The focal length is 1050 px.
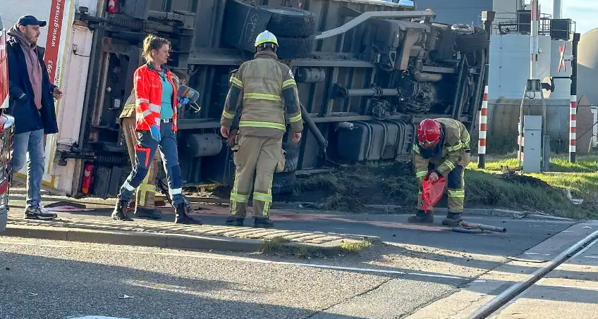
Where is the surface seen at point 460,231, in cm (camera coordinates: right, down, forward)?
(163, 72, 1065)

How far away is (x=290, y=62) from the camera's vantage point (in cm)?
1271

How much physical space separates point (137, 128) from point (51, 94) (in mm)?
858

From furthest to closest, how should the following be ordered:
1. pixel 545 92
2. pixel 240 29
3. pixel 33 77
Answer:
1. pixel 545 92
2. pixel 240 29
3. pixel 33 77

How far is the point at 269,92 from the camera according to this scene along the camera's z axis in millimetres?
10032

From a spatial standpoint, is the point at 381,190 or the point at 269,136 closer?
the point at 269,136

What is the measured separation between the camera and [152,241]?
910 centimetres

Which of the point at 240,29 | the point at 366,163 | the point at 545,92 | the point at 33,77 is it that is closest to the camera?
the point at 33,77

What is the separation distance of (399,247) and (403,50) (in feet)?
20.3

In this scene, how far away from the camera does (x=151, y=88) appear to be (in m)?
9.72

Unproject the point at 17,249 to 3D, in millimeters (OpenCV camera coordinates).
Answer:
(-2325, 747, 8597)

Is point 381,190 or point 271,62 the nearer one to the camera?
point 271,62

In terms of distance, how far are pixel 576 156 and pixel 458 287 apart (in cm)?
1771

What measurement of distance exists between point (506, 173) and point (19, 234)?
7.50m

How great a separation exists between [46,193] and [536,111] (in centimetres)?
1822

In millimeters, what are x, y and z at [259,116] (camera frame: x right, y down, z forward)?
(-381, -411, 10026)

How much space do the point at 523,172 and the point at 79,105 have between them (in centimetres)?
937

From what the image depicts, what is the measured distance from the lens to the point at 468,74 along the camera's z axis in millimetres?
17587

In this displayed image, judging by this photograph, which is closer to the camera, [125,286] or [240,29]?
[125,286]

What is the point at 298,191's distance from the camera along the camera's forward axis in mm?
13214

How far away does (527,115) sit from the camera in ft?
59.8

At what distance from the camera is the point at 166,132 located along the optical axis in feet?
32.5

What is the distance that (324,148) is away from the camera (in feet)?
45.6
